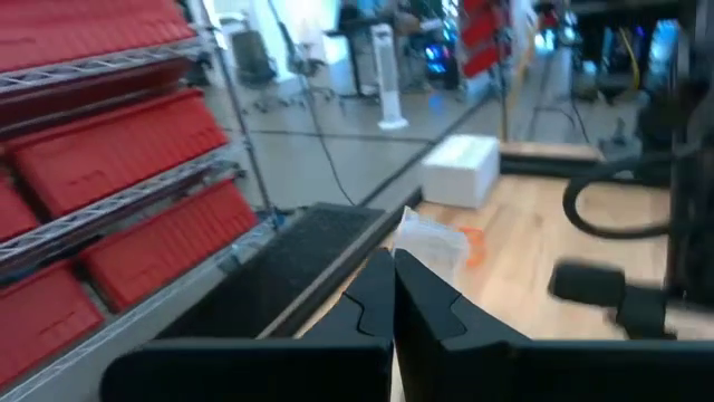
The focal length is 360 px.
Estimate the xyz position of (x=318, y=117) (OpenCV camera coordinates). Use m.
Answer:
(-0.483, -1.015, 4.236)

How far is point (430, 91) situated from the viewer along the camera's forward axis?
425.5cm

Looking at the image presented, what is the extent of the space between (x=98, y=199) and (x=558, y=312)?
1079mm

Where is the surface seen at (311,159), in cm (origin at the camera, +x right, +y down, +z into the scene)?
(-41.0, -38.8, 309.7)

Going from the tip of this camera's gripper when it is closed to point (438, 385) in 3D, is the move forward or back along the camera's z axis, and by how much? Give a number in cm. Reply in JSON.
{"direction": "back", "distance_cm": 4.6}

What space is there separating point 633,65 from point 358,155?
244.6 cm

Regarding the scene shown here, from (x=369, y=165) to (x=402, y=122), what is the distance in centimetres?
104.1

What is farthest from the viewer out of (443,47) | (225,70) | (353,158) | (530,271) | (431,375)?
(443,47)

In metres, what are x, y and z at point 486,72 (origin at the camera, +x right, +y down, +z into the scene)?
(1.278, -1.330, 3.614)

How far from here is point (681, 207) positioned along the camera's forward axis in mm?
227

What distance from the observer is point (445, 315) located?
66mm

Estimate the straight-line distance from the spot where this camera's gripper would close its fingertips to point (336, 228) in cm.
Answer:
84.4

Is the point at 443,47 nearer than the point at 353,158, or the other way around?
the point at 353,158

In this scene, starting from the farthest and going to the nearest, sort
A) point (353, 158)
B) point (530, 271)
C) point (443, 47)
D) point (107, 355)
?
point (443, 47) > point (353, 158) > point (107, 355) > point (530, 271)

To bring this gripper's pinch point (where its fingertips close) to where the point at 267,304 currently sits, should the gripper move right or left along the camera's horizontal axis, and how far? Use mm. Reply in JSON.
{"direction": "left", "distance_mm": 198}

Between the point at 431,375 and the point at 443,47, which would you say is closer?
the point at 431,375

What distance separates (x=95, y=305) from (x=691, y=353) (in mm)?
1313

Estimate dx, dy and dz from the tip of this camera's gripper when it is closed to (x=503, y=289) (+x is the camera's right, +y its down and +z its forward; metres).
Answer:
(0.176, 0.091, 0.355)

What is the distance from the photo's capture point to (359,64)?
13.601 feet

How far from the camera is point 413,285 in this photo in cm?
8.0

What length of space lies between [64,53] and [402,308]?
3.656 feet

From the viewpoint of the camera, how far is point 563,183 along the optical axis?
669 mm

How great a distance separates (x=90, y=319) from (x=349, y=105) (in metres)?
3.896

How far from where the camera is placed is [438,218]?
0.637m

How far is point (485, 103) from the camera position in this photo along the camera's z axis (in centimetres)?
369.7

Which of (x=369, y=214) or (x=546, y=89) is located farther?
(x=546, y=89)

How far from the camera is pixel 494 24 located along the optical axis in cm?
334.0
